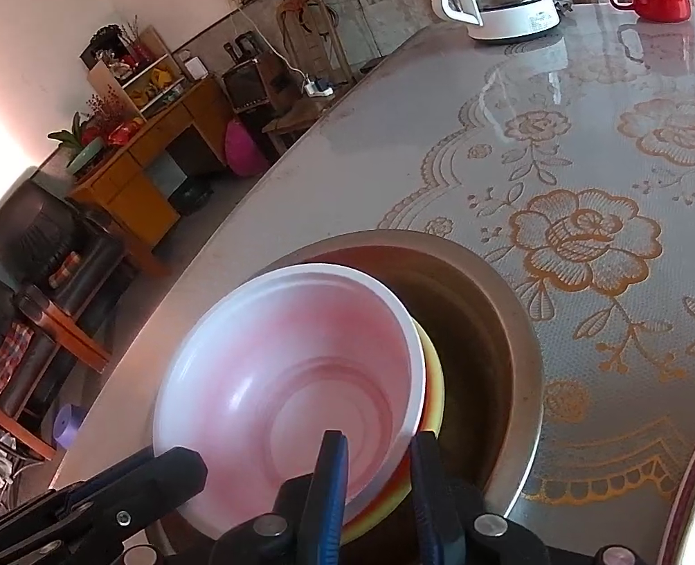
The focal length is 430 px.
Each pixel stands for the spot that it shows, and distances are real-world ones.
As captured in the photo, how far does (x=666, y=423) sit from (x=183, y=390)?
0.655 ft

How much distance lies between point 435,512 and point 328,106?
81.66 inches

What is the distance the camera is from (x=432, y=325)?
0.558 feet

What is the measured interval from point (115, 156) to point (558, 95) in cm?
254.1

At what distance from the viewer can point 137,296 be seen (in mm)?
2455

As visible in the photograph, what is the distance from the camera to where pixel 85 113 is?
7.773 feet

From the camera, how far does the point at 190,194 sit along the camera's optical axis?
287.5 cm

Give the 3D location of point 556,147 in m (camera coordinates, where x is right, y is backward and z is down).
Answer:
(0.152, -0.279, -0.105)

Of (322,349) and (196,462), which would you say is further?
(322,349)

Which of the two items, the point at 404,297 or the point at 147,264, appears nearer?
the point at 404,297

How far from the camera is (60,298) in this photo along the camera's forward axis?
6.527ft

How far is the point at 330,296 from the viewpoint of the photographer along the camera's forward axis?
0.549 feet

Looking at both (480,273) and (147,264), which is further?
(147,264)

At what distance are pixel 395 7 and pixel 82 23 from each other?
89.55 inches

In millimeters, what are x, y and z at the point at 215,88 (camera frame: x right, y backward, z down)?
(-909, -2611, -1338)

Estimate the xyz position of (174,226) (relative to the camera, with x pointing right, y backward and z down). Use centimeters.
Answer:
(-122.3, -283.7, -41.9)

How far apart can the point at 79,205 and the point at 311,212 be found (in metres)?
2.619

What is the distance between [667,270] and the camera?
172 millimetres

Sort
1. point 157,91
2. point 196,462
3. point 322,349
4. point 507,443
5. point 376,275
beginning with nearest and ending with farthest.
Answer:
point 507,443, point 196,462, point 322,349, point 376,275, point 157,91

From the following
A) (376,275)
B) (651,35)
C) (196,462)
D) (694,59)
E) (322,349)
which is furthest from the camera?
(651,35)

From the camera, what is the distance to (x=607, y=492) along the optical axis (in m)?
0.123

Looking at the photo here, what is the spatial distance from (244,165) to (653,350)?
2738 mm

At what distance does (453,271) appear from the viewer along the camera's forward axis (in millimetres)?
165
